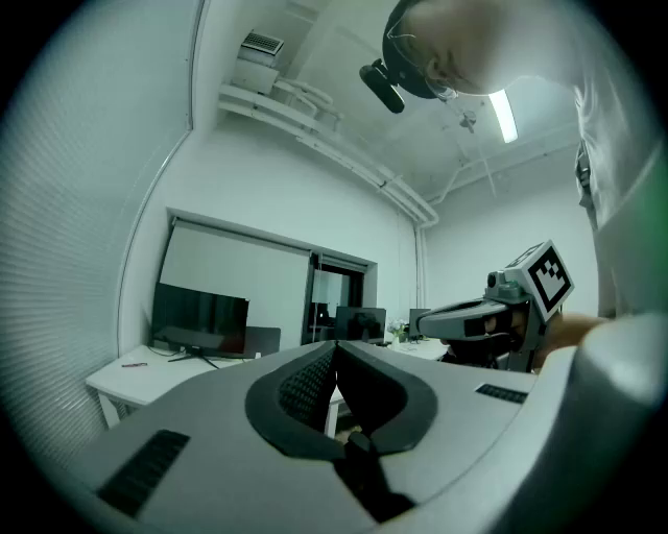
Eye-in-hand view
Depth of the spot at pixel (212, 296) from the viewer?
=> About 84 cm.
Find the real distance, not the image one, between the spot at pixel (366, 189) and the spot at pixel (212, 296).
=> About 235 cm.
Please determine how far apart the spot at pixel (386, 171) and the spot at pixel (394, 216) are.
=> About 91 cm.
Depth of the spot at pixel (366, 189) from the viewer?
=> About 225 cm.
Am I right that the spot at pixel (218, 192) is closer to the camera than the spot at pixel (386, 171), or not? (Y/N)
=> Y.
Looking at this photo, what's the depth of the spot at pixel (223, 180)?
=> About 115 cm.
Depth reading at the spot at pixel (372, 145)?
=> About 187 cm.
